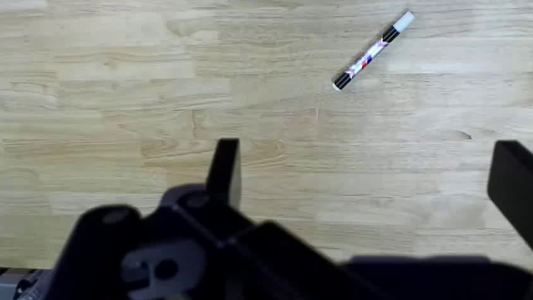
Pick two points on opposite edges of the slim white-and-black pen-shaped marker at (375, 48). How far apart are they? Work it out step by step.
Physical span: about 14.6 cm
Edges: (334, 88), (412, 13)
Span in pixels = sqrt((412 - 334)^2 + (88 - 13)^2) = 108 px
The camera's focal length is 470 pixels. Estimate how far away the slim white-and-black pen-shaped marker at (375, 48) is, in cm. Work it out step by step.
Depth = focal length * physical span / span in pixels = 470 * 14.6 / 108 = 63.5 cm
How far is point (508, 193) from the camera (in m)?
0.148
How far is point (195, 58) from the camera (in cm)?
70.1
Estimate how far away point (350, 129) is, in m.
0.706
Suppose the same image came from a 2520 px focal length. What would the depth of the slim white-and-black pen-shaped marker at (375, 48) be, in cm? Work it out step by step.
Depth = focal length * physical span / span in pixels = 2520 * 14.6 / 108 = 340.7 cm
